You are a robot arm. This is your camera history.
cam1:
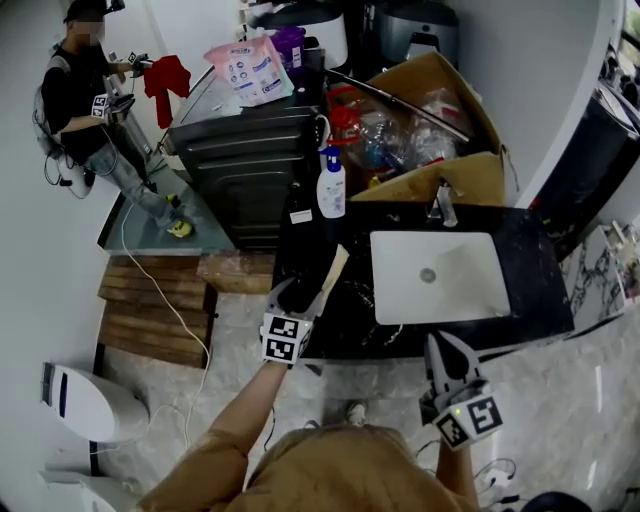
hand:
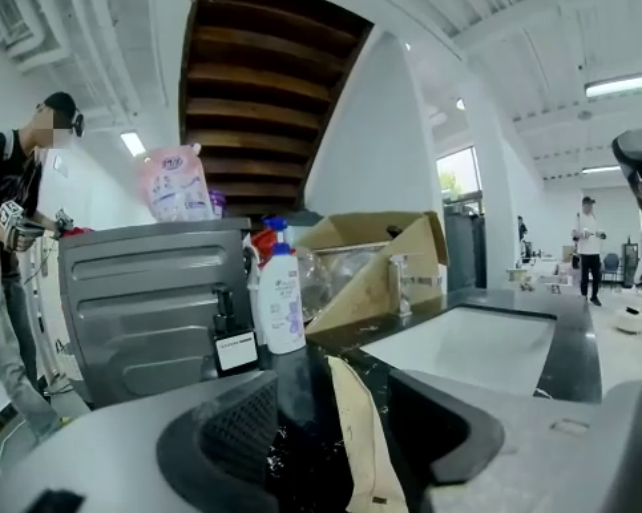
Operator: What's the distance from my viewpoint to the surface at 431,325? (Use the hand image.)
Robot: Roughly 0.5m from the viewpoint.
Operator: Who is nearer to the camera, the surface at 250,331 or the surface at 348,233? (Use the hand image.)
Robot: Looks like the surface at 250,331.
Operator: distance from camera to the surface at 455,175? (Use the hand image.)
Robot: About 3.7m.
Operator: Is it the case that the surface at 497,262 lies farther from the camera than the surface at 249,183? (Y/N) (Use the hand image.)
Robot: N
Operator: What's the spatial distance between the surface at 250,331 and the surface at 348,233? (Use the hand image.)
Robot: Roughly 0.8m in a straight line.
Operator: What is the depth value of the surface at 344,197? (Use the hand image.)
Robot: It's about 1.8m away.
